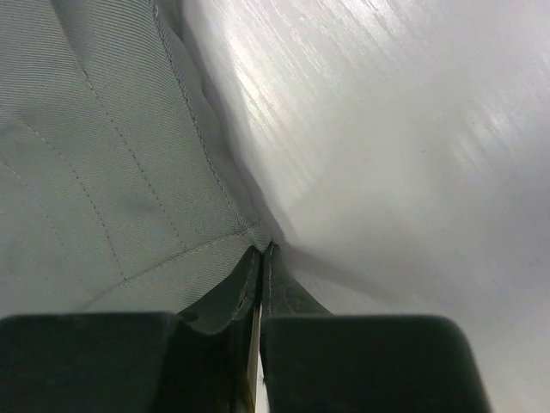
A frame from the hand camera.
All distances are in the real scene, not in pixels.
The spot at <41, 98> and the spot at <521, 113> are 0.188 m apart.
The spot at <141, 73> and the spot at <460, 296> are 0.151 m apart.
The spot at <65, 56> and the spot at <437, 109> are 0.149 m apart.
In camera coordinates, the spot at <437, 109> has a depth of 0.108 m.
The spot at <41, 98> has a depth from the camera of 0.152 m.
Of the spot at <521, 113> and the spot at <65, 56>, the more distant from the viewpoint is the spot at <65, 56>.
